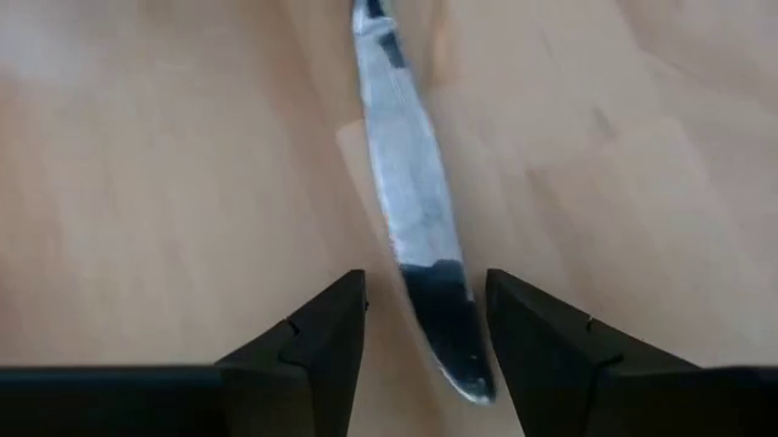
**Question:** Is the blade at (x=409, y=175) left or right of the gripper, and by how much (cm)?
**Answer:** 0.6 cm left

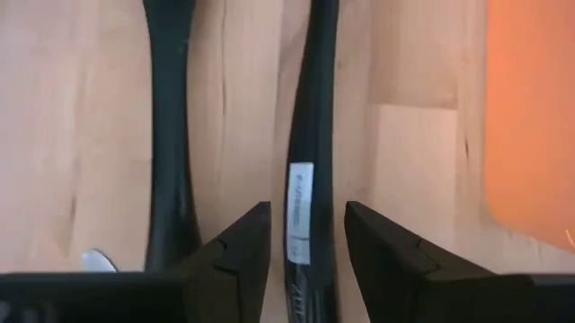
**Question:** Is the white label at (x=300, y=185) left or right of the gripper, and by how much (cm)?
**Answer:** 0.5 cm left

